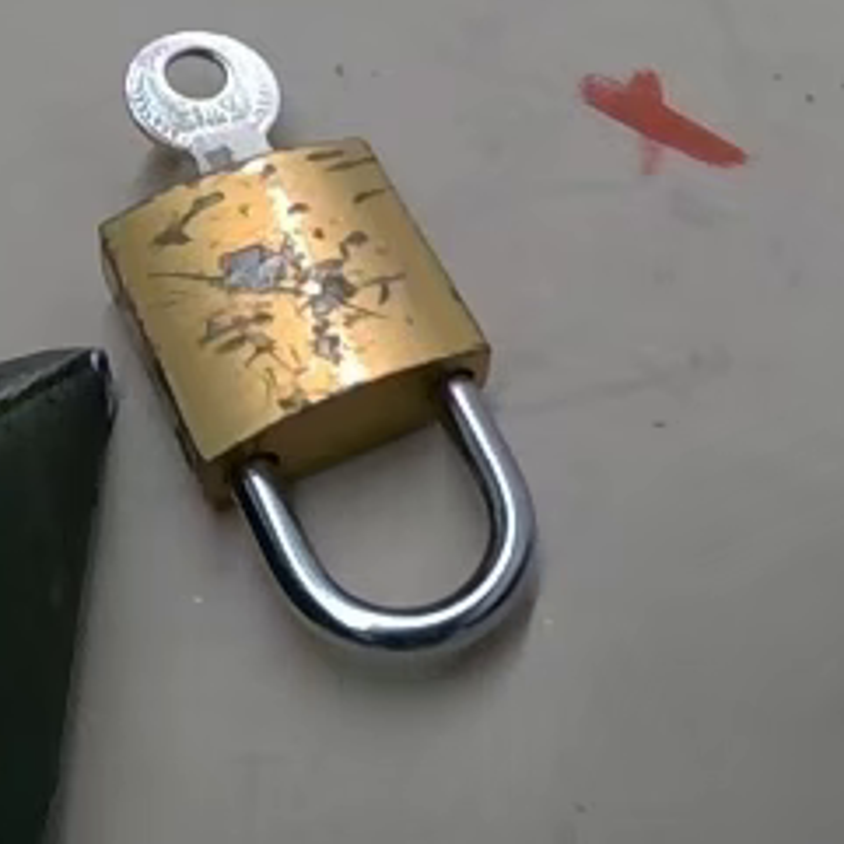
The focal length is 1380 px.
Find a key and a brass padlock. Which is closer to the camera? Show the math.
Key: at (194, 92), depth ≈ 12.5 cm
Brass padlock: at (299, 302), depth ≈ 10.4 cm
Compare the depths: 10.4 < 12.5
Closer to the camera: brass padlock
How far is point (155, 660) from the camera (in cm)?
9.8
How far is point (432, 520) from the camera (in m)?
0.107
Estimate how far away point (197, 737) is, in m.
0.095
